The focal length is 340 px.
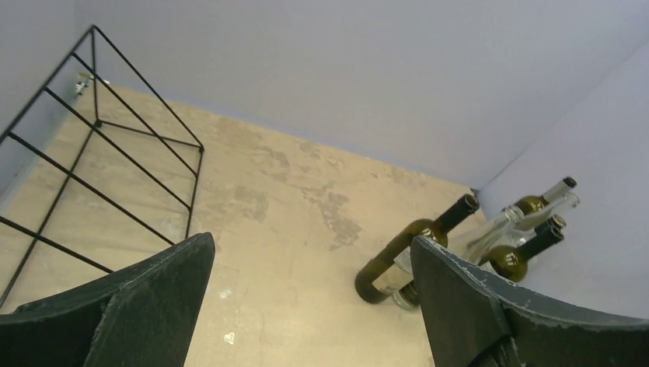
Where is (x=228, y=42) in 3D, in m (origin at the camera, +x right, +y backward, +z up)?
(-0.205, -0.714, 0.300)

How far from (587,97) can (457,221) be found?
2.393 ft

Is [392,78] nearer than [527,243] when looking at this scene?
No

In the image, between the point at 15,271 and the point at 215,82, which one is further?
the point at 215,82

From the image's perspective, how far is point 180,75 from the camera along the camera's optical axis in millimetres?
754

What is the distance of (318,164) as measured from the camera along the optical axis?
0.866 m

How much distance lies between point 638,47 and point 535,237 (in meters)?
0.665

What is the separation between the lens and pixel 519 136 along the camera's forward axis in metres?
1.008

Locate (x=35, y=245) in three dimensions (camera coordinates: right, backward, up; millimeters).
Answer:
(-409, -474, -87)

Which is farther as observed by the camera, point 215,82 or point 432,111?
point 432,111

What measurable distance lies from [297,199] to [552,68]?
28.78 inches

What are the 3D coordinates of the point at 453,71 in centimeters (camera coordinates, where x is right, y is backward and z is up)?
(31.9, -82.3, 27.6)

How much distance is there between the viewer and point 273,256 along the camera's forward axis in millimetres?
630

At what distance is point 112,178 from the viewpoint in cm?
59.0

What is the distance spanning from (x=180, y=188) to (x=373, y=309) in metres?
0.437

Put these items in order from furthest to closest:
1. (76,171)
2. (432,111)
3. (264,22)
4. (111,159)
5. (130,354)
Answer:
(432,111)
(264,22)
(111,159)
(76,171)
(130,354)

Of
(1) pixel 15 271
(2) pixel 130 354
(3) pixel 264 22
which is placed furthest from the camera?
(3) pixel 264 22

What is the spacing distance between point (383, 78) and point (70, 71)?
672 mm

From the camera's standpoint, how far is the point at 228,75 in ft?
2.520

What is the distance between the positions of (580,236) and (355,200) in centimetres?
59.0

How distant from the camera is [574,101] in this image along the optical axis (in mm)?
931

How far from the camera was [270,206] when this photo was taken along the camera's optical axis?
0.707 metres

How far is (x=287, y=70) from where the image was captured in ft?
2.542
